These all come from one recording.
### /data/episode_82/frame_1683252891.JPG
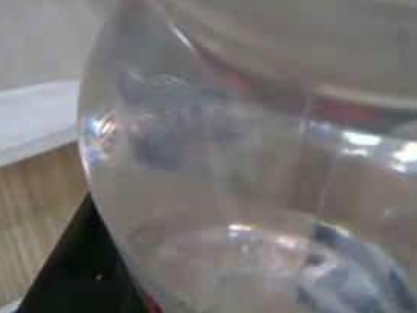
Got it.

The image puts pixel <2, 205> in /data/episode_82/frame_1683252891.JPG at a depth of 23.9 centimetres.
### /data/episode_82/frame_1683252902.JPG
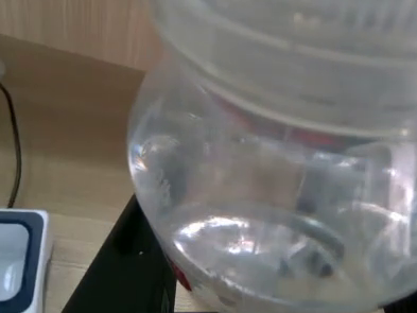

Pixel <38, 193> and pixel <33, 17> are 28.8 centimetres apart.
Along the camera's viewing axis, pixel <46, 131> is 46.8 centimetres out.
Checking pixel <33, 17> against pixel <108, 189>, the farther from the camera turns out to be pixel <33, 17>.
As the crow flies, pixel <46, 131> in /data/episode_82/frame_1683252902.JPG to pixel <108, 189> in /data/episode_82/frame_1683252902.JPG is 11.5 centimetres.
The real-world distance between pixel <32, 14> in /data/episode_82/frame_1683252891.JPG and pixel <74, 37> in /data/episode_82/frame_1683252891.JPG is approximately 2.7 centimetres.
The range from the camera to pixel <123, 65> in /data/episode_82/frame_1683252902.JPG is 60.0 centimetres.
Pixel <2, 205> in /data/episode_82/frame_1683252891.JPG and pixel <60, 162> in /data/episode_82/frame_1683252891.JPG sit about 3.9 centimetres from each other.
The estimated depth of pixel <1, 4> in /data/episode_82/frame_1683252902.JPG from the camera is 52.3 centimetres.
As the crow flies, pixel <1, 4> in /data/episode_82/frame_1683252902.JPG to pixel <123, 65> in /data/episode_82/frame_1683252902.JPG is 18.4 centimetres.
